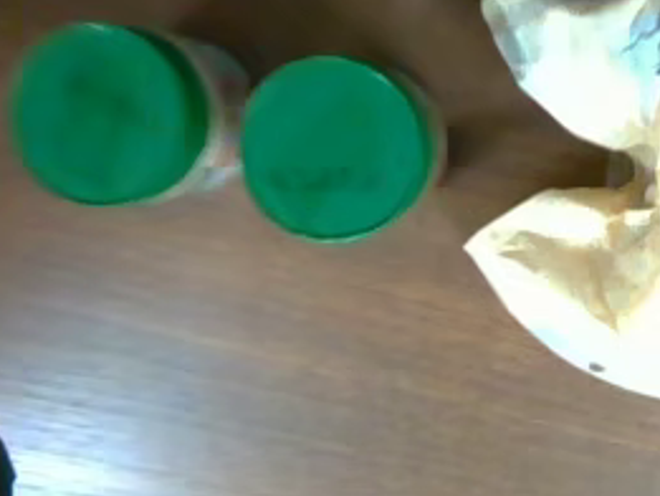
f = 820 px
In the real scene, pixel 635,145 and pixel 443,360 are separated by 13.7 centimeters, point to point.
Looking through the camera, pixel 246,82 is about 37.9 centimeters away.
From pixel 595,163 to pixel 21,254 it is 27.4 centimeters.
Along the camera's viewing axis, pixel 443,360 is 38.3 centimeters out.
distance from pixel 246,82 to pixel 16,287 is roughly 15.3 centimeters
